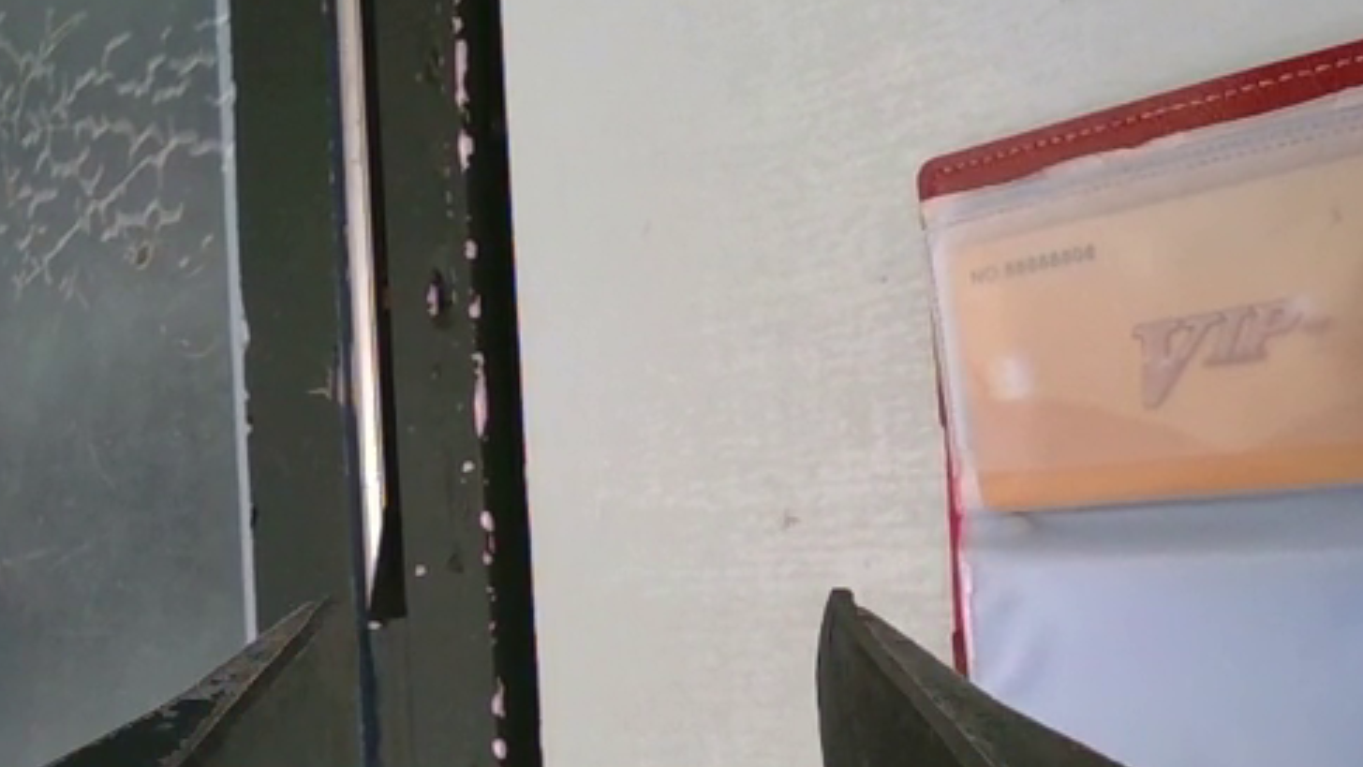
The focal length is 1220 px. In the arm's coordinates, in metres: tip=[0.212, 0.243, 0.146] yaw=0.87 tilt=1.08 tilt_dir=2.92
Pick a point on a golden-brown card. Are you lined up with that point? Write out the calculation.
Golden-brown card: at (1218, 332)
Where the gripper would land if lowered vertically: (999, 582)
Gap right in the picture ≈ 0.042 m
Gap up in the picture ≈ 0.046 m
Picture right, in the arm's axes = (cos(yaw), sin(yaw)) = (cos(0.87), sin(0.87)) = (0.645, 0.764)
Picture up, in the arm's axes = (-sin(yaw), cos(yaw)) = (-0.764, 0.645)
Move = gap right × picture right + gap up × picture up = 0.042 × (0.645, 0.764) + 0.046 × (-0.764, 0.645) = (-0.008, 0.062) m
New position = tip + move = (0.212, 0.243) + (-0.008, 0.062) = (0.204, 0.305) m
Length of the move = √((-0.008)² + 0.062²) = 0.063 m
Lined up (within 0.02 m)? 0.063 ≥ 0.02, so no
